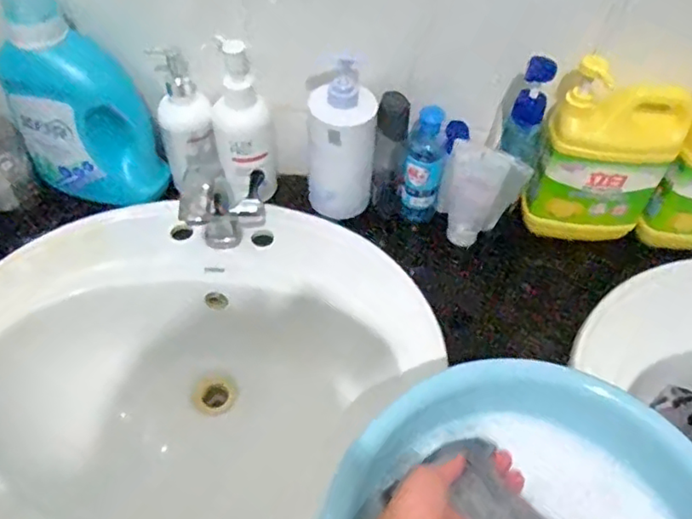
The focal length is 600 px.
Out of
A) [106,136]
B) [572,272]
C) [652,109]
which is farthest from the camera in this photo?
[572,272]

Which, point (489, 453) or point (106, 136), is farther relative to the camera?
point (106, 136)

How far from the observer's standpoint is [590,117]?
2.198 ft

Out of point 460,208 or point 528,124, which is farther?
point 460,208

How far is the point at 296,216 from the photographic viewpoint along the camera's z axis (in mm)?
764

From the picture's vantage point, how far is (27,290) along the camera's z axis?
695 millimetres

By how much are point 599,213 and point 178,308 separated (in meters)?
0.542

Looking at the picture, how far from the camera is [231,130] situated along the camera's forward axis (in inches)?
28.69

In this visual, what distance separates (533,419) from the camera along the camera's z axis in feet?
1.766

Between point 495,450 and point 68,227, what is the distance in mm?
563

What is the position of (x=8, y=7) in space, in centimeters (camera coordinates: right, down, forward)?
(-35.4, -26.6, 64.4)

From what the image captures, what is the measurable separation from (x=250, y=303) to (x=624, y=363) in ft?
1.491

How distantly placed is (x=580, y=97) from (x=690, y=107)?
12.4cm

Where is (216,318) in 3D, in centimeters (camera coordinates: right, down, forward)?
(-16.5, 7.5, 77.0)

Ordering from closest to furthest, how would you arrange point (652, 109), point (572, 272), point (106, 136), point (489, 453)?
point (489, 453)
point (652, 109)
point (106, 136)
point (572, 272)

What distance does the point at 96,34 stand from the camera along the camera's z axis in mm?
673

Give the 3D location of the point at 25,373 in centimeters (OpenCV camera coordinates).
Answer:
(-36.0, 12.8, 68.6)

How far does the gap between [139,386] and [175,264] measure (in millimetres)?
161

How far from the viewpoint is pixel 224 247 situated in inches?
29.54

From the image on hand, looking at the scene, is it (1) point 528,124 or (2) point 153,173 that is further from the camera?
(2) point 153,173

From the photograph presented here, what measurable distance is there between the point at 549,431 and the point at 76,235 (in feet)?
1.912

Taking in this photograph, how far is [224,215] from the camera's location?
73.1 centimetres

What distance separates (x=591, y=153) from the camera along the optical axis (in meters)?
0.669
